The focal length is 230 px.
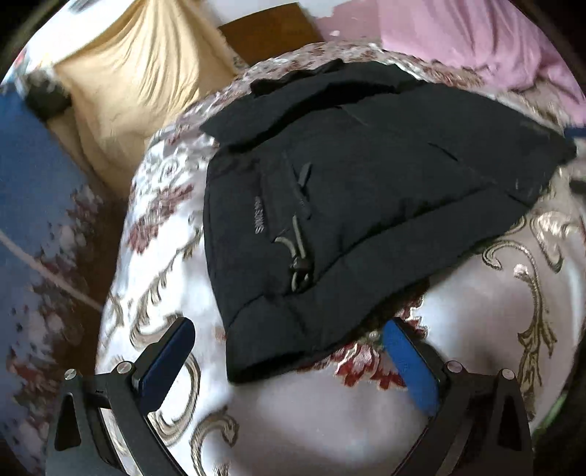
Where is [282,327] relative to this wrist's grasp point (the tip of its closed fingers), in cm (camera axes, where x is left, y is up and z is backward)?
(0.3, 0.1, 3.0)

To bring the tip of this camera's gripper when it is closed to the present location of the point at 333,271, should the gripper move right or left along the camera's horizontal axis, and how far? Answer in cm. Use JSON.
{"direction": "right", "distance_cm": 2.2}

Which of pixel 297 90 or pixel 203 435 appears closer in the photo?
pixel 203 435

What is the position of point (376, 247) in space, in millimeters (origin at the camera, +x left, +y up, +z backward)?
(-45, 4, -111)

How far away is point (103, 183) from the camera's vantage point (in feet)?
3.29

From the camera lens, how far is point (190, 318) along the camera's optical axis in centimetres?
16.4

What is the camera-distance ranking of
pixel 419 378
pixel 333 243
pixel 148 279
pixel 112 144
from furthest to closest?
pixel 112 144
pixel 148 279
pixel 333 243
pixel 419 378

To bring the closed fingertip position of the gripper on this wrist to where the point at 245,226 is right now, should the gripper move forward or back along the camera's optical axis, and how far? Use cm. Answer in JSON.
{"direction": "forward", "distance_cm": 4.4}

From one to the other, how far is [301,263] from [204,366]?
0.09 metres

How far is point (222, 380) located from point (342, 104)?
440 millimetres

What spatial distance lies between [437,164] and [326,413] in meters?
0.20

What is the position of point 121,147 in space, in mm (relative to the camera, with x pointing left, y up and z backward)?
(988, 632, -933)

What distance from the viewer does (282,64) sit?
40.86 inches

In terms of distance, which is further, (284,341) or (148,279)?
(148,279)

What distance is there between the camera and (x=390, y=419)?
6.5 centimetres

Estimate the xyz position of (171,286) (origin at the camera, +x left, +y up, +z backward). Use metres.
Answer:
(0.113, -0.030, -0.195)

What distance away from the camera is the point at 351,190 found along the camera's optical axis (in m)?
0.15

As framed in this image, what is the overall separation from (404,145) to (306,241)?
130 mm

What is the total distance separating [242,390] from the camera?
9.7 centimetres

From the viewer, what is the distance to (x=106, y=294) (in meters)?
0.69

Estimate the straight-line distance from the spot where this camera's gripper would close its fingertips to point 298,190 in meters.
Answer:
0.10

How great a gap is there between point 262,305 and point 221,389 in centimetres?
5.3

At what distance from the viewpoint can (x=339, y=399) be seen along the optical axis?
0.08 m

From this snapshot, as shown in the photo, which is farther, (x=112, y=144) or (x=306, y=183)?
(x=112, y=144)

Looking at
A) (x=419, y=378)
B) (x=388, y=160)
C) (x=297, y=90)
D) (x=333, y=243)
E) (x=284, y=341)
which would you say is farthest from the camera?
(x=297, y=90)

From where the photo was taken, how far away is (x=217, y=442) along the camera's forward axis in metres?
0.08

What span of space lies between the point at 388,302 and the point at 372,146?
13.6 centimetres
